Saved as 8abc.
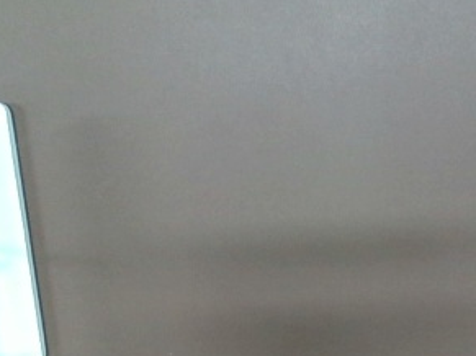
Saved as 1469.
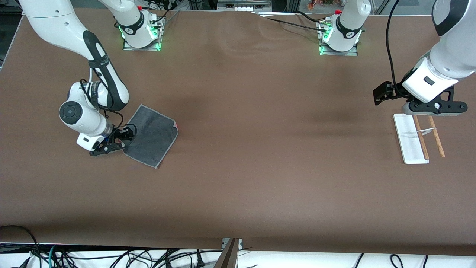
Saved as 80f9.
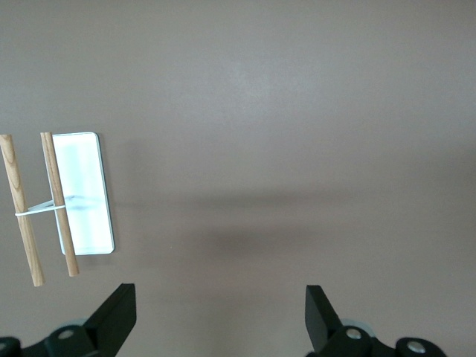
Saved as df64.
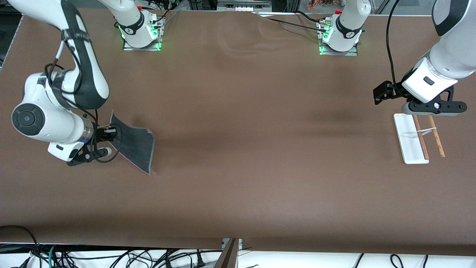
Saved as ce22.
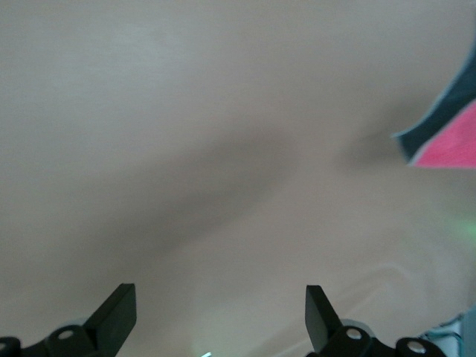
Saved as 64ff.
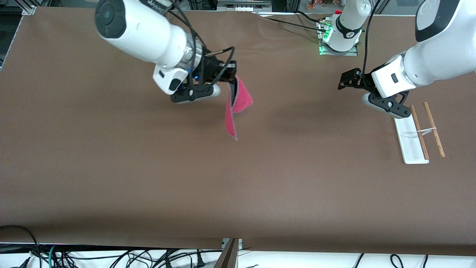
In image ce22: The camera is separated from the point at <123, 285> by 20 cm.
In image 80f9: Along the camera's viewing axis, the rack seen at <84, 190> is 56 cm out.
